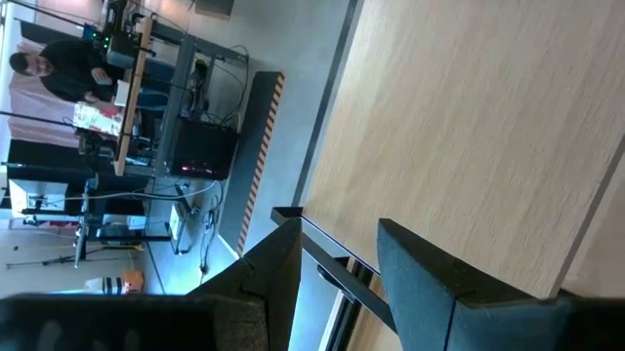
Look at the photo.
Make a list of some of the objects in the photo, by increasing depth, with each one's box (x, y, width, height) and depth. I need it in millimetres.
wooden desk: [304, 0, 321, 297]; 176 mm
wooden desk: [113, 18, 40, 158]; 2292 mm
black computer tower: [170, 120, 68, 60]; 2730 mm

